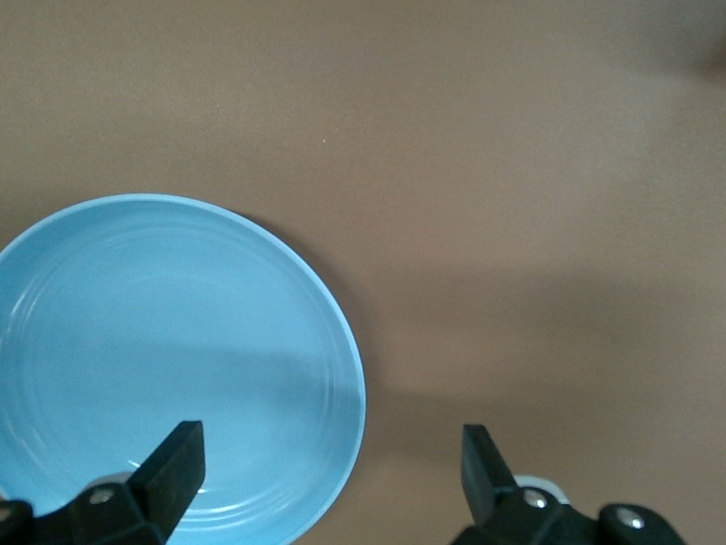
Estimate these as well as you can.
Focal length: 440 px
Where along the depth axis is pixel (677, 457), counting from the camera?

0.243 m

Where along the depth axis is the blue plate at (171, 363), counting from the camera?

0.230 m

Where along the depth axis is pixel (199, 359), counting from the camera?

0.229 m

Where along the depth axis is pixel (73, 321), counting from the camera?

0.224 m

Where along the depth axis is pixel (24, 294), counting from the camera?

0.215 m

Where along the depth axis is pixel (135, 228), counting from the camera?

0.212 m

